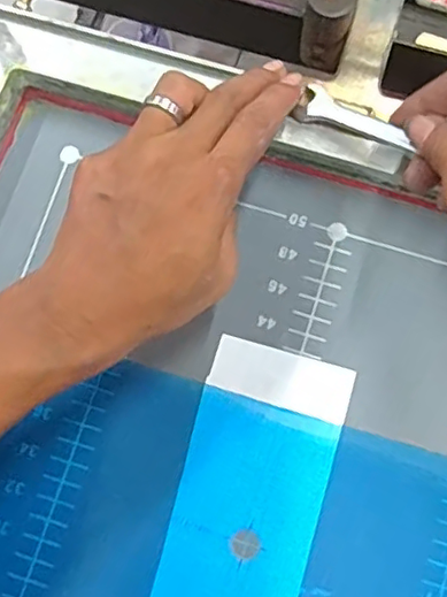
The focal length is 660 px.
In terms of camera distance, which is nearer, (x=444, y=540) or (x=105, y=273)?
(x=105, y=273)

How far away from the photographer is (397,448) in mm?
341

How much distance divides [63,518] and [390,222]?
232 millimetres

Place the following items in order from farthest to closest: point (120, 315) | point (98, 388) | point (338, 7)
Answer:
point (98, 388) > point (338, 7) > point (120, 315)

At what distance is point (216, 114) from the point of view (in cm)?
31.3

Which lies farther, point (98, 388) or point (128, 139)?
point (98, 388)

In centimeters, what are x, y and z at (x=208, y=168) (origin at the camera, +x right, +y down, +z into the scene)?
(-0.7, -5.9, 29.8)

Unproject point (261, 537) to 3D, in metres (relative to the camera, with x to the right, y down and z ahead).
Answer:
(0.019, 0.120, 0.337)

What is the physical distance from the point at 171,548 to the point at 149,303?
131mm

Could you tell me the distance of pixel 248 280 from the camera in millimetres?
361

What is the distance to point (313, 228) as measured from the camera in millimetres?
364

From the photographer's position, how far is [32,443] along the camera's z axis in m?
0.35

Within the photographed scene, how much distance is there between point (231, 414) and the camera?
1.144 ft

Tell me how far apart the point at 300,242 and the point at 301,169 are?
42 millimetres

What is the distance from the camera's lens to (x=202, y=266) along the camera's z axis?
0.977ft

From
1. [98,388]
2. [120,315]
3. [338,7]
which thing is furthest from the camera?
[98,388]

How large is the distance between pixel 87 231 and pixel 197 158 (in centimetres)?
5.9

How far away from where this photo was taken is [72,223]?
12.08 inches

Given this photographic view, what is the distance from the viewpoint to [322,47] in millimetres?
349

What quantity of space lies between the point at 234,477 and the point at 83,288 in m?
0.13

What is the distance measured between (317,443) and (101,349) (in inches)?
4.96

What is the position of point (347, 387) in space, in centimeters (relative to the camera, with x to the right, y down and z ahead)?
(6.5, 4.6, 34.7)

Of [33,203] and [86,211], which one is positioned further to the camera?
[33,203]
